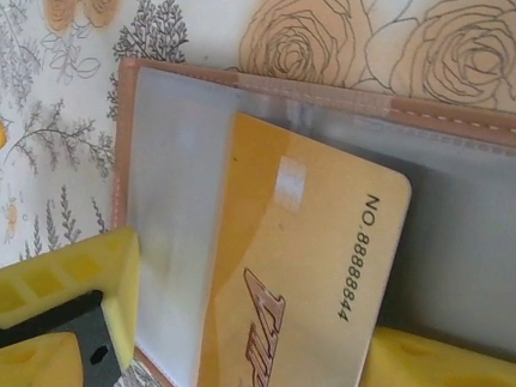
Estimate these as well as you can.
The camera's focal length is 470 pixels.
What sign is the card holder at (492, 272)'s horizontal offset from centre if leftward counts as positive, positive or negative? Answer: Negative
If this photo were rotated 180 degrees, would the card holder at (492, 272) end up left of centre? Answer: Yes
